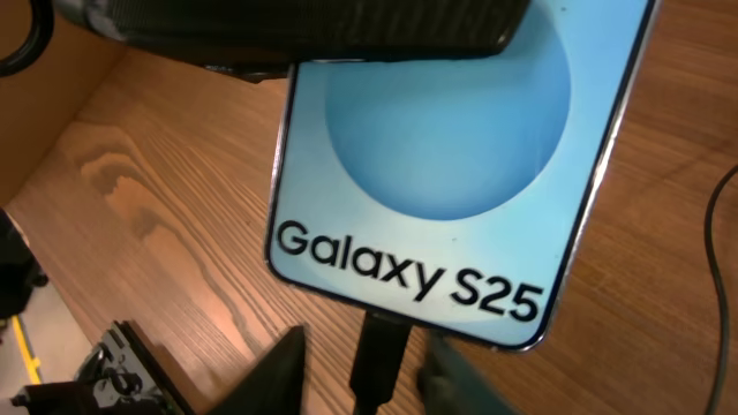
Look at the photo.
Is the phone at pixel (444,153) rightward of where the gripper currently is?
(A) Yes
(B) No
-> A
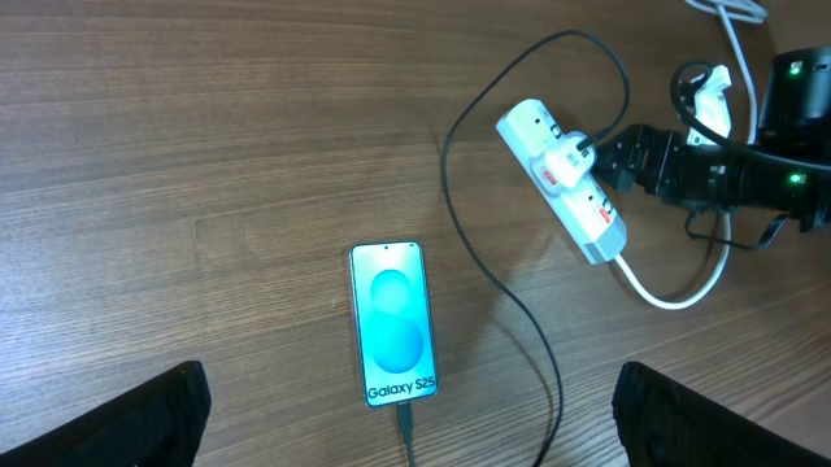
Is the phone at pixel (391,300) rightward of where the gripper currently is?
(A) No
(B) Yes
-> A
